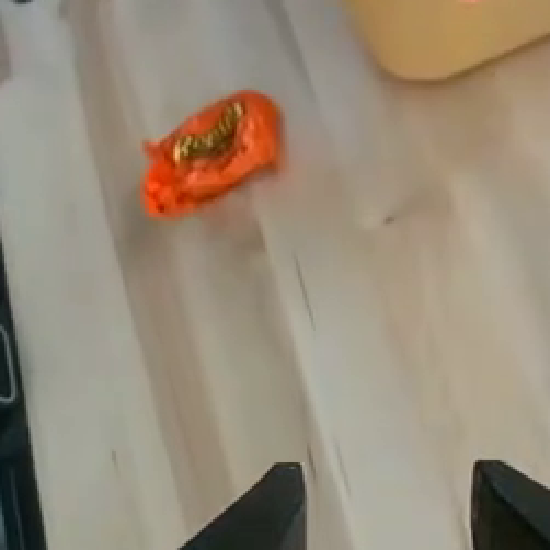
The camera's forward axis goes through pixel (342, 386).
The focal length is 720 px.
- What is the position of the orange candy bar expressed in the camera frame? Axes: x forward, y left, z up. Answer in inches.
= (13.4, 2.2, 4.4)
